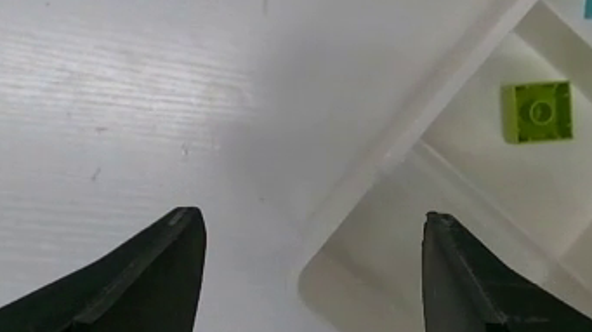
If the image were mirrored left to right before planning, on which side, left or right, would the tray located at column 471, row 56 appear?
left
Is the claim 'the tray located at column 471, row 56 is not on the left side of the photo' correct?
yes
If the camera pans steadily, which direction, right or left, makes the lime green brick located at column 539, row 112 drop out of view soonest?
left
